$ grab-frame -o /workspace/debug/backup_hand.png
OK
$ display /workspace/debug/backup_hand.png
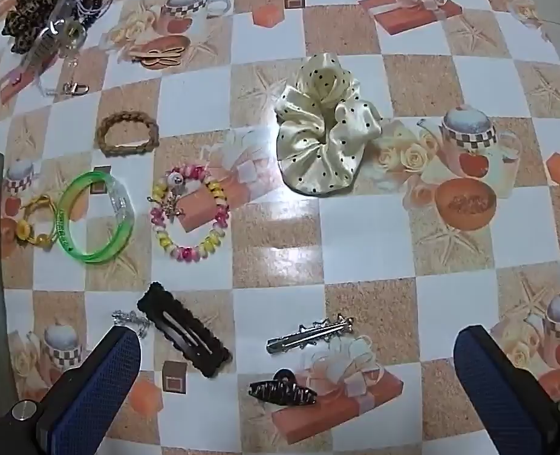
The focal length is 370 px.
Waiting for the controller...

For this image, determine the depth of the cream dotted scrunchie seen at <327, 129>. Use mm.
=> about 274 millimetres
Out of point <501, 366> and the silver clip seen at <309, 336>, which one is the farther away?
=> the silver clip seen at <309, 336>
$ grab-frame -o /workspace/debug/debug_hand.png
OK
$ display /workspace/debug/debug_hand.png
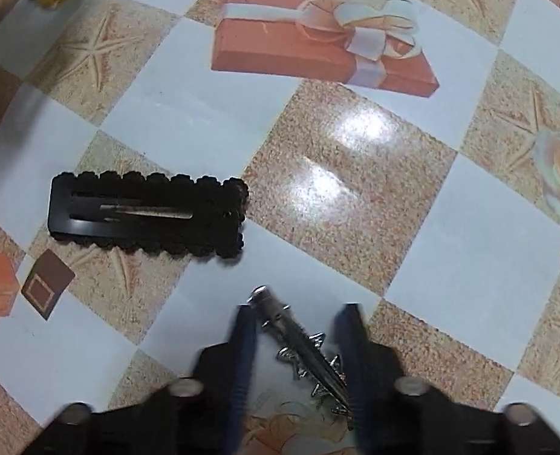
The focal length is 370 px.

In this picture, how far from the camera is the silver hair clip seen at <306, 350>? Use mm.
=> about 123 millimetres
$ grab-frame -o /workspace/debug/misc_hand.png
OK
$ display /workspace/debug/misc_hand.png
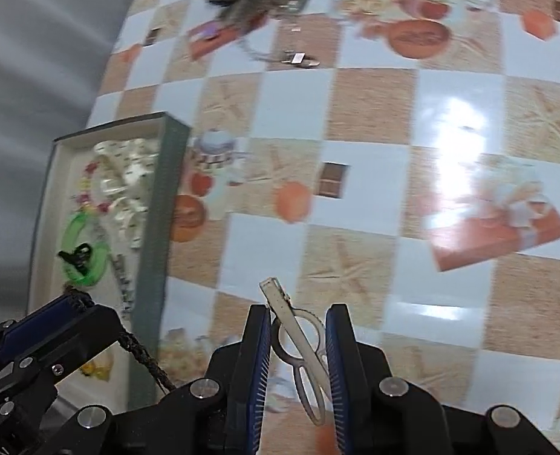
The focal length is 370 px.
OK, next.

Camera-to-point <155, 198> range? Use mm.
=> about 299 millimetres
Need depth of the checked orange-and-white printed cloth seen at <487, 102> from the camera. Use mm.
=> about 223 millimetres
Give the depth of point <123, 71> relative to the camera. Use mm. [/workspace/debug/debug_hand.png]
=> about 145 millimetres
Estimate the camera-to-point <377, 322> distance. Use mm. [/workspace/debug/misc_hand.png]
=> about 234 millimetres
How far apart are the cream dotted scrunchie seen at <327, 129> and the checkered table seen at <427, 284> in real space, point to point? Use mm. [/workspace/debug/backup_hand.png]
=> about 137 millimetres
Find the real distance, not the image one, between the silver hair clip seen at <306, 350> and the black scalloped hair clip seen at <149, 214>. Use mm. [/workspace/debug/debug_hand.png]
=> about 74 millimetres
